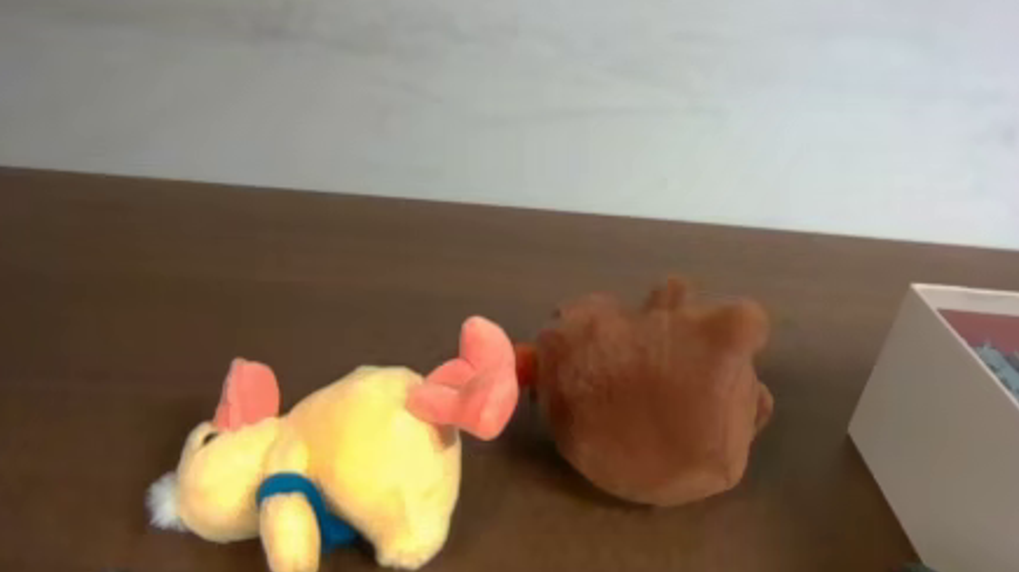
What does the brown plush toy near (654, 399) measure across?
=> 9.5 cm
